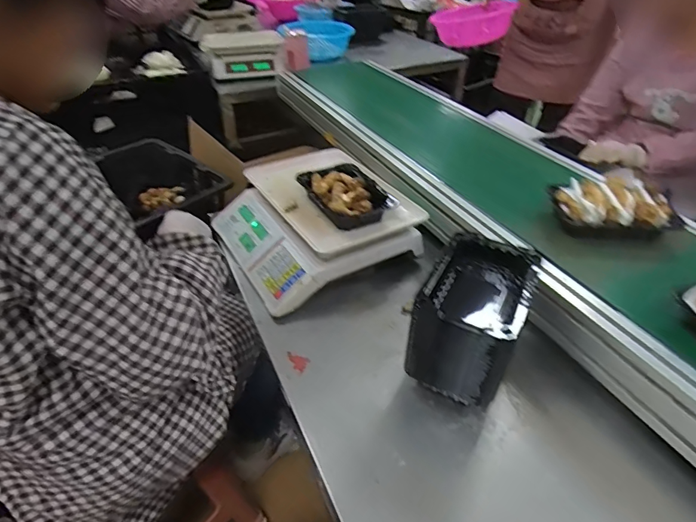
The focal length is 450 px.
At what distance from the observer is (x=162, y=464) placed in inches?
23.62

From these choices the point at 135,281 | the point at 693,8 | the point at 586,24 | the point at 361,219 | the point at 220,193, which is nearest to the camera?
the point at 135,281

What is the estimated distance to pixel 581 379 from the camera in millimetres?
656

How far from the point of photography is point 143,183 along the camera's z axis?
3.414 ft

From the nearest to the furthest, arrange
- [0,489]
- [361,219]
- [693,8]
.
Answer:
[0,489], [361,219], [693,8]

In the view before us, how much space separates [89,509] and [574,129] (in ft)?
5.419

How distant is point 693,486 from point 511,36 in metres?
1.899

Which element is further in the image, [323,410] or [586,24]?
[586,24]

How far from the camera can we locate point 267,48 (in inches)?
64.91

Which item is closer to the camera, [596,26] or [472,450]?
[472,450]

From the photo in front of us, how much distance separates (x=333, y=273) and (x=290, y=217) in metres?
0.153

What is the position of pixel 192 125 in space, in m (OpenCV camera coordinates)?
(-0.489, -0.426, 1.401)

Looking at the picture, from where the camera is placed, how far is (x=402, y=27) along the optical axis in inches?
96.55

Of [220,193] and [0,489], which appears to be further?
[220,193]

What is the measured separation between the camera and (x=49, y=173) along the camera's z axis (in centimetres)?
40.1

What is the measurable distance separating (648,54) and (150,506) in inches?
66.69

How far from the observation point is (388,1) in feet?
8.117

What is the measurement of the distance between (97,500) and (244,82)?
138.9cm

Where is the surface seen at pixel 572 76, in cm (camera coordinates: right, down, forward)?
(99.1, -81.6, 196.5)

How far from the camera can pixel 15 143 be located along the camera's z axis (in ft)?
1.274

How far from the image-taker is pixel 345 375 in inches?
26.41

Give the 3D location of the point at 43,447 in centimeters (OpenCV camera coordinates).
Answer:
(-34.7, 21.2, 50.7)

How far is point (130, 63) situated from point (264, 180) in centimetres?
120.3
